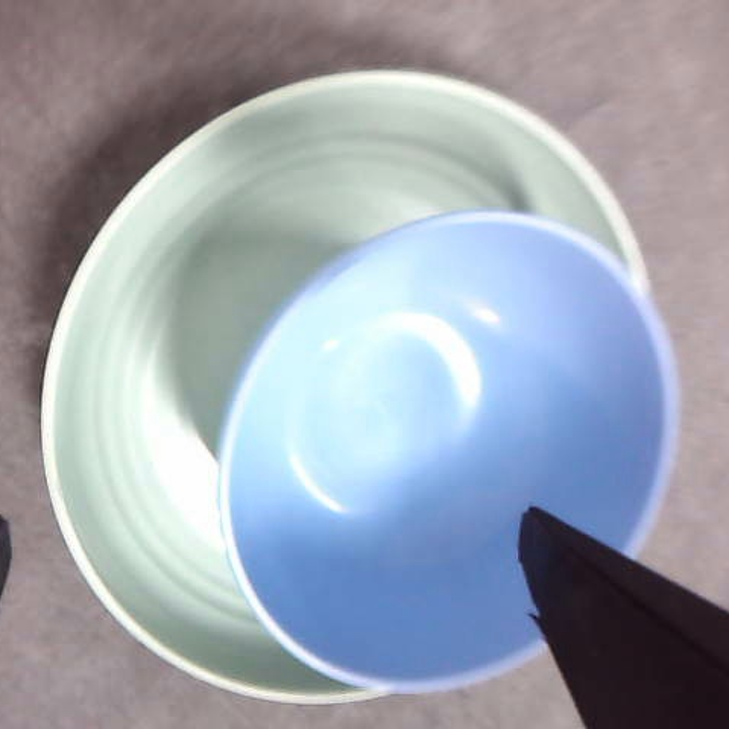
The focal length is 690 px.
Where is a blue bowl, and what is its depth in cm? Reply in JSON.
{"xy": [471, 371], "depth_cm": 23.8}
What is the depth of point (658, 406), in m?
0.204
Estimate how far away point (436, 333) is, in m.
0.232
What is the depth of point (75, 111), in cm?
19.9
